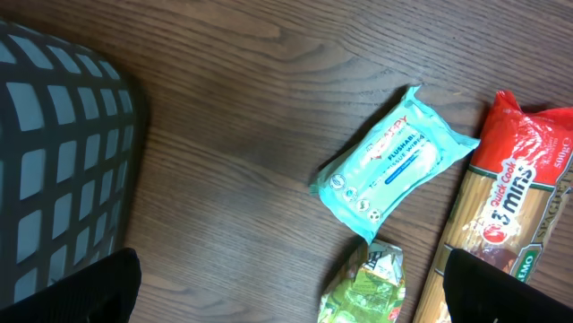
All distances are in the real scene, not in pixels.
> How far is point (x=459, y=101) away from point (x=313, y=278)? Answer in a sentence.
In the real scene, point (x=459, y=101) and point (x=313, y=278) are separated by 22.2 cm, point to point.
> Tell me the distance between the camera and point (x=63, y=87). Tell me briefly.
The camera sees point (x=63, y=87) at a depth of 15.6 cm.
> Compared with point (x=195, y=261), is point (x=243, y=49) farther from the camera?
no
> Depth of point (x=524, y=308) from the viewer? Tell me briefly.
The depth of point (x=524, y=308) is 6.1 cm.
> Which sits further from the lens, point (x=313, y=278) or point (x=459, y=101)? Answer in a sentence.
Measured from the camera, the farther of point (x=459, y=101) and point (x=313, y=278) is point (x=313, y=278).
